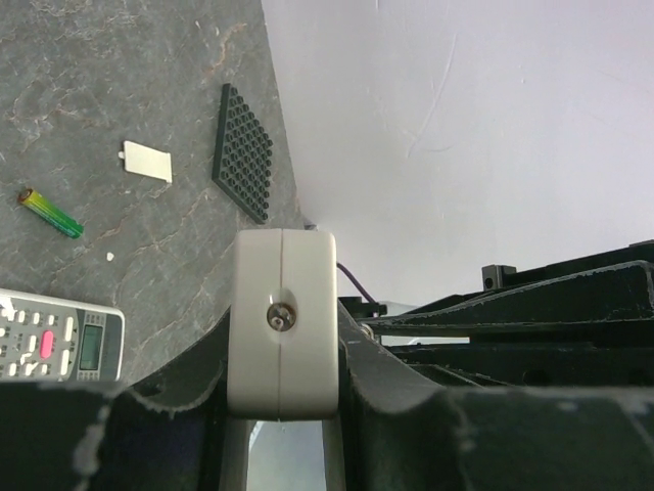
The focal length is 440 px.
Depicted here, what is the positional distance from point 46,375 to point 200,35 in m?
0.38

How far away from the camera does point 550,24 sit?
652mm

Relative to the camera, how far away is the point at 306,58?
73.3 cm

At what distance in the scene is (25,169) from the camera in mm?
244

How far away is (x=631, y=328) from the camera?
16.6 centimetres

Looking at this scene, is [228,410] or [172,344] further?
[172,344]

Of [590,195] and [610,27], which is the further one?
[590,195]

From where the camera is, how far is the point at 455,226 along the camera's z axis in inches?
31.08

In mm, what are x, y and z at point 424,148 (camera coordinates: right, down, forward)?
(161, -162, 751)

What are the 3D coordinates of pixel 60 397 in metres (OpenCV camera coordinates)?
(-0.024, 0.014, 0.038)

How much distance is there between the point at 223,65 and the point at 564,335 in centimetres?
46.7

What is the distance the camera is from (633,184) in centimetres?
70.9

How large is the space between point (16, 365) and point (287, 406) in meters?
0.21

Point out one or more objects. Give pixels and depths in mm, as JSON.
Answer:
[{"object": "white battery cover", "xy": [146, 162], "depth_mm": 354}, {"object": "long white remote", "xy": [281, 318], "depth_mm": 78}, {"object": "black studded plate", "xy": [244, 151], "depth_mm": 522}, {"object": "green battery", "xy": [50, 213], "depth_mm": 251}]

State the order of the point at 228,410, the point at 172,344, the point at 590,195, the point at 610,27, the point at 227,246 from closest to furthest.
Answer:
the point at 228,410
the point at 172,344
the point at 227,246
the point at 610,27
the point at 590,195

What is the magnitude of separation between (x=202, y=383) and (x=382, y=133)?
2.367 ft

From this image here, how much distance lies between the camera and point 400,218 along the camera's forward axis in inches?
31.69

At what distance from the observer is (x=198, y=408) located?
69 millimetres
